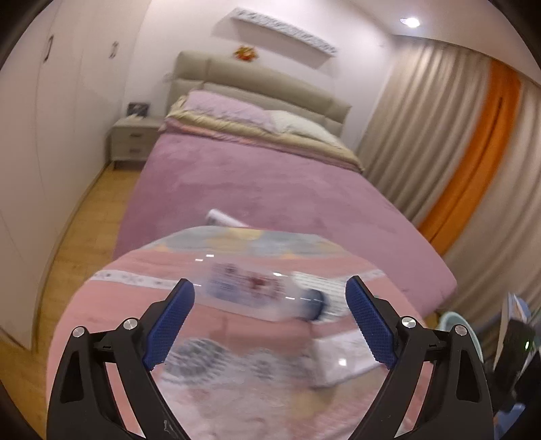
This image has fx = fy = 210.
I need to know if the spot at pixel (x=280, y=352) is closer than 390 millimetres to the camera. yes
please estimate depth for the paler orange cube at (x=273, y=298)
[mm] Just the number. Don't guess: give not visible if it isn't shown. not visible
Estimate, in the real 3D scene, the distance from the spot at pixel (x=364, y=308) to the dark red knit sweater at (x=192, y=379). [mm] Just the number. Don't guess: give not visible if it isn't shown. not visible
Locate the round pink table and estimate the distance from the camera (mm). Don't guess: give not visible if it isn't shown. (x=118, y=305), 164 millimetres
Check if the spot at pixel (x=428, y=197) is closer to camera than the spot at pixel (x=107, y=229). no
